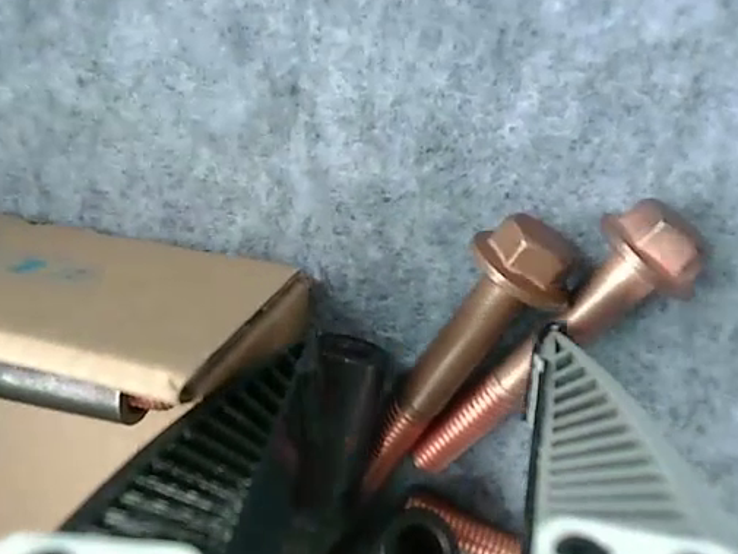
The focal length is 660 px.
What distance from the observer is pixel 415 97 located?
0.407 ft

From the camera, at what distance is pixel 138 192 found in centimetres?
14.4

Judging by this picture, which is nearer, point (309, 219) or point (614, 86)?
point (614, 86)

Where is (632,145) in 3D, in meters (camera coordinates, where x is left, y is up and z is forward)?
(-0.048, 0.024, 0.120)

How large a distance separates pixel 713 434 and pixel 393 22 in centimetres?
10.3

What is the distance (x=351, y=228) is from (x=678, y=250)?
0.061 metres

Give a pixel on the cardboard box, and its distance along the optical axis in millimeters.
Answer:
(78, 293), 113 millimeters

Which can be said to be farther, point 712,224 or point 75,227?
point 75,227

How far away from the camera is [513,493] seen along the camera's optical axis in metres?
0.152

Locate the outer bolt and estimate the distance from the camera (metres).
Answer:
(649,246), 0.116 metres

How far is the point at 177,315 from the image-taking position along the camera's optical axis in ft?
0.358

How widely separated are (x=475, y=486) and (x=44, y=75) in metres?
0.131

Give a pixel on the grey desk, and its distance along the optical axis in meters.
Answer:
[328,73], 0.126 meters

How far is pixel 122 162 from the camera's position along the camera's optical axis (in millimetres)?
142

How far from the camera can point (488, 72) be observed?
12.0cm

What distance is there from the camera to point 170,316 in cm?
10.8

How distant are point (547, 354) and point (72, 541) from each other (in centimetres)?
7.9

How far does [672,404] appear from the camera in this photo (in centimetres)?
13.6

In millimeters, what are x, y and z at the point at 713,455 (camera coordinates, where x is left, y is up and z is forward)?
(-70, -36, 138)

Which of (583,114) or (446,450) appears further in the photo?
(446,450)
